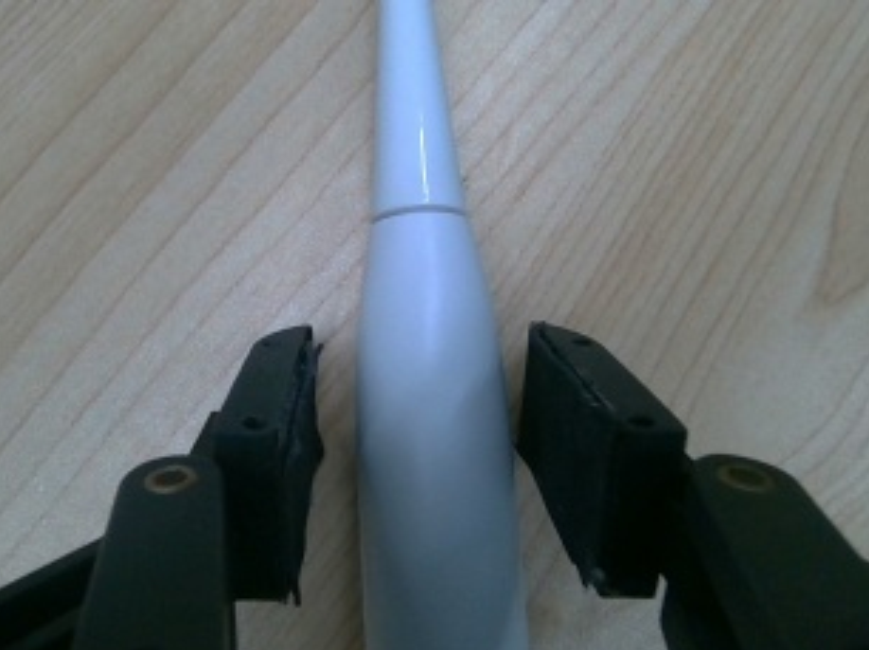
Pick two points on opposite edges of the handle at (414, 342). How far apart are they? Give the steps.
Physical size ≈ 2.0 cm
Edge pixels: (358, 346), (497, 337)
Apparent size = √((497 − 358)² + (346 − 337)²) = 139 px
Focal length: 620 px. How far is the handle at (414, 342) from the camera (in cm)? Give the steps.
Distance from the camera = focal length × physical size / apparent size = 620 × 2.0 / 139 = 8.9 cm
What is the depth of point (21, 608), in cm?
6.1
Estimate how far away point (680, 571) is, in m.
0.07
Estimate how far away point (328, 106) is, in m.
0.12
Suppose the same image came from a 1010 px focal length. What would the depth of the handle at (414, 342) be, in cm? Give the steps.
Distance from the camera = focal length × physical size / apparent size = 1010 × 2.0 / 139 = 14.5 cm
